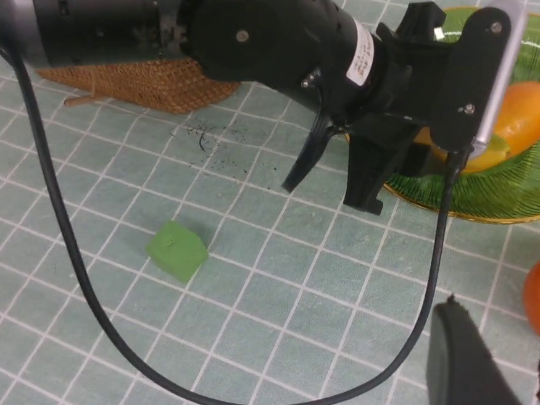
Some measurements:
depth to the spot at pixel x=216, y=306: 0.481 m
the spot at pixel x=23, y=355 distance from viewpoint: 0.486 m
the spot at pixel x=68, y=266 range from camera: 0.526 m
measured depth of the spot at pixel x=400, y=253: 0.479 m
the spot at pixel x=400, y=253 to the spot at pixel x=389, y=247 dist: 0.011 m
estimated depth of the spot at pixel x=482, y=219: 0.444 m
